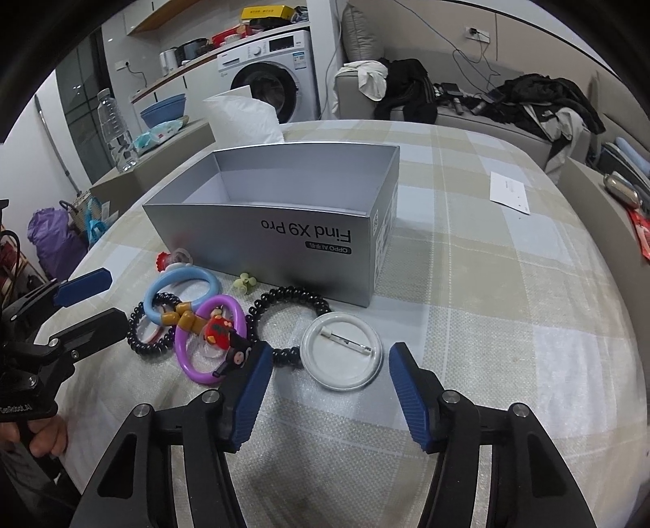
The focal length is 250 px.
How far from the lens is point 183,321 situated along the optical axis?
0.132 meters

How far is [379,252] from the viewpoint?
5.59 inches

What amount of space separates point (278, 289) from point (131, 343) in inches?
4.54

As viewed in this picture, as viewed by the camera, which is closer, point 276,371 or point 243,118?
point 276,371

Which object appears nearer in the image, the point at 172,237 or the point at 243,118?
the point at 172,237

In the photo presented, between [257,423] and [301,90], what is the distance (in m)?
1.503

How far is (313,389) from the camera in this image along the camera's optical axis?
118 mm

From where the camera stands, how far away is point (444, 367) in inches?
4.62

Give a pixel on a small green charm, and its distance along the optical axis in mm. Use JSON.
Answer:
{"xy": [244, 280], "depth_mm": 162}

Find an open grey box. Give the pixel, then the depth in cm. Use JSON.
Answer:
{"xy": [284, 240], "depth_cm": 12.8}

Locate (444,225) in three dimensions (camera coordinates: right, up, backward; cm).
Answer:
(9.4, 4.8, -19.2)

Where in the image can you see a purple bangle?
(211, 341)

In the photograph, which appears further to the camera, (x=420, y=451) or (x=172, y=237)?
(x=172, y=237)

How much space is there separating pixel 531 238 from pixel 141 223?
45.9cm

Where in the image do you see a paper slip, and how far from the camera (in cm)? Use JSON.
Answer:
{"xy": [509, 193], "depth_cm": 22.3}

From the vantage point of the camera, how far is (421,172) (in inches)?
10.14

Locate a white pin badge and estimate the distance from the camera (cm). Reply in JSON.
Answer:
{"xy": [343, 358], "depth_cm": 12.5}

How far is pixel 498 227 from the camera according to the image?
186 mm

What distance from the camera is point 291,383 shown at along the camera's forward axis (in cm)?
12.1

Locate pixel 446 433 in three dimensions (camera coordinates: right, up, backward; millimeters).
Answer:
(32, -43, -56)

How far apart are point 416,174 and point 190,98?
74.89 inches

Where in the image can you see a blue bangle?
(183, 288)

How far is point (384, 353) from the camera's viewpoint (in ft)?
0.417
